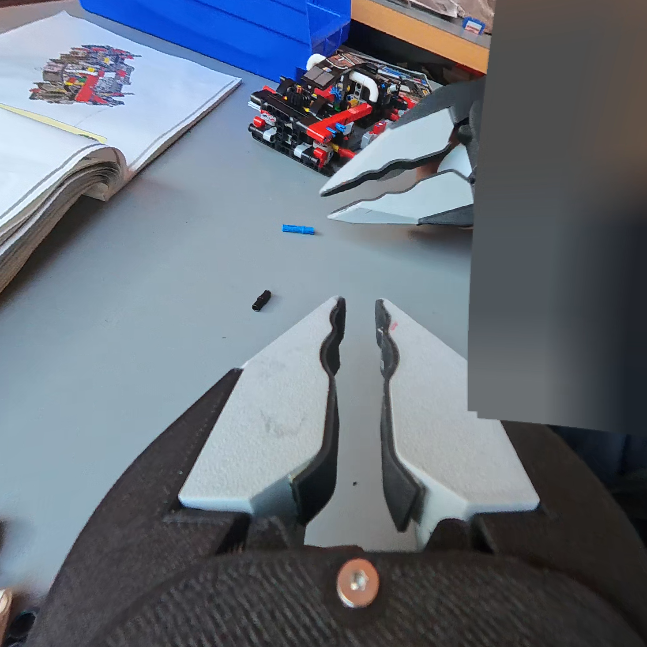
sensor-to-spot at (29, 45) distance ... 37.4 cm
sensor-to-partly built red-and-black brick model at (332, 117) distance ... 31.7 cm
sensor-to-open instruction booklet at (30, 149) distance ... 23.4 cm
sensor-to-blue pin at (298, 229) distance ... 27.7 cm
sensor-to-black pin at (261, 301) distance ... 22.3 cm
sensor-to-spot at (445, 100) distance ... 23.6 cm
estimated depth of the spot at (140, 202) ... 26.9 cm
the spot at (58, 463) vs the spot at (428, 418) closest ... the spot at (428, 418)
